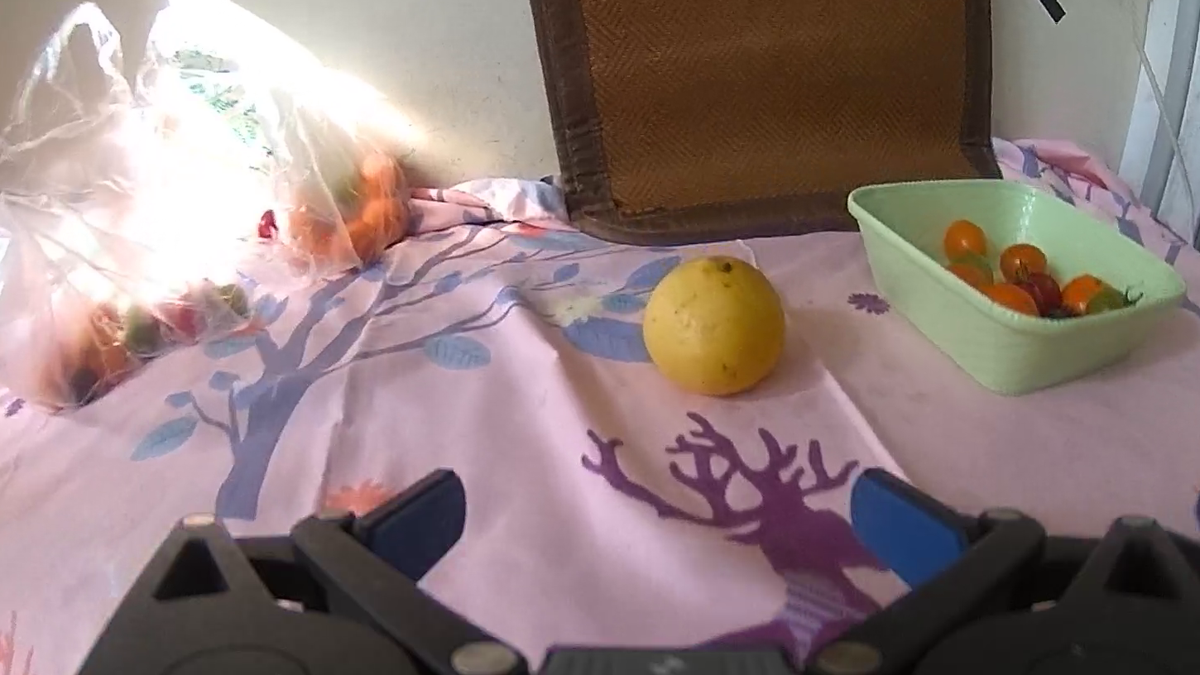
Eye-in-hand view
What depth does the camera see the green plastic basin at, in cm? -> Approximately 25.0 cm.
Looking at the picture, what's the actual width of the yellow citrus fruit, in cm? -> Approximately 6.3 cm.
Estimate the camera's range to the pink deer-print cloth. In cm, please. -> Approximately 23.8 cm.
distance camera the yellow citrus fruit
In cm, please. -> Approximately 25.5 cm.
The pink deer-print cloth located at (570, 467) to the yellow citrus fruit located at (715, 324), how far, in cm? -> Approximately 8.3 cm.
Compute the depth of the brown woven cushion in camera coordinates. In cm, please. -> Approximately 43.2 cm.
